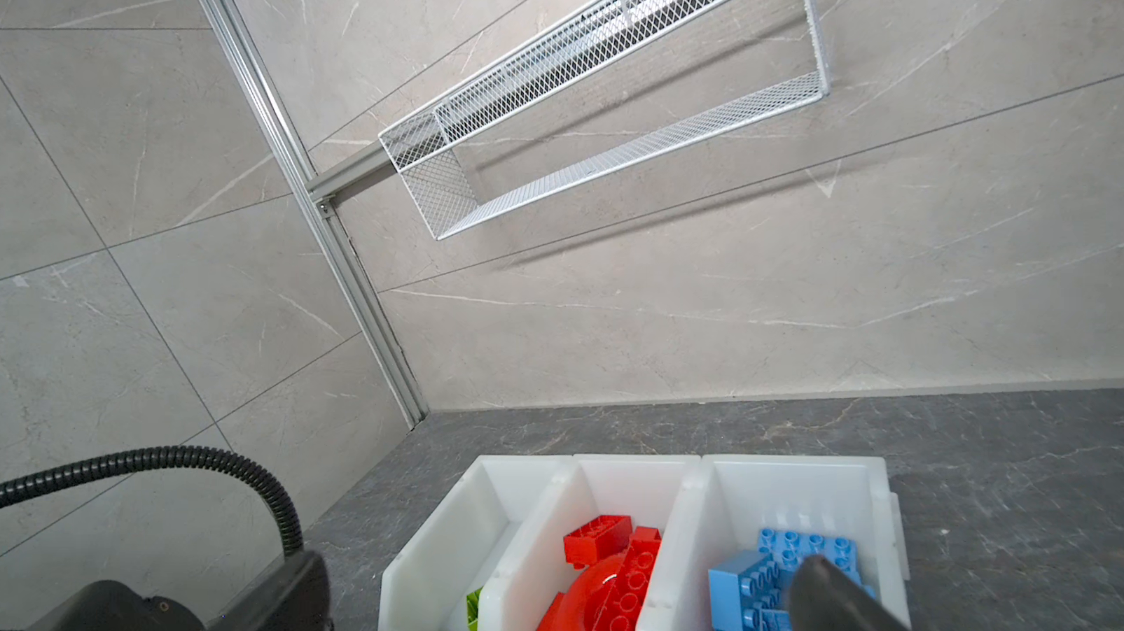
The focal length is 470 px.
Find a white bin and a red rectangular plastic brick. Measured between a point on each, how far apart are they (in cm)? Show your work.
White bin: at (489, 539), depth ~ 48.3 cm
Red rectangular plastic brick: at (601, 536), depth ~ 37.9 cm
Difference in the image plane ~ 11.7 cm
Depth difference = 48.3 - 37.9 = 10.4 cm
Distance = sqrt(difference in the image plane**2 + depth difference**2) = sqrt(11.7**2 + 10.4**2) = 15.7 cm
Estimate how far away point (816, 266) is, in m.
0.487
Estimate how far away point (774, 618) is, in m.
0.274
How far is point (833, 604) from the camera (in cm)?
8.0
